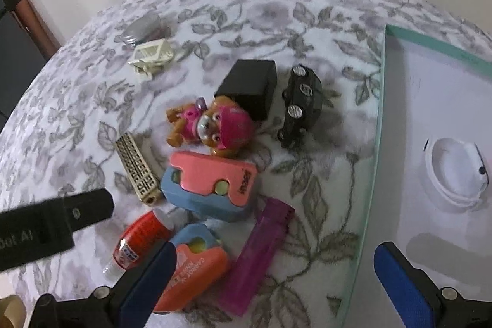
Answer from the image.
Q: If you cut the photo vertically between the black toy car and the gold patterned bar, would the gold patterned bar be on the left-hand piece? Return JSON.
A: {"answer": "yes"}
Q: If someone blew on the red glue tube from the side facing the middle of the photo, which way would it drift in the image, right or left? Return JSON.
A: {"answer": "left"}
Q: If the gold patterned bar were nudged away from the picture's centre line, which way would it travel, right or left? Return JSON.
A: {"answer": "left"}
Q: Cutting the print down the middle and keeping only the left piece, would you still have most of the red glue tube? Return JSON.
A: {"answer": "yes"}
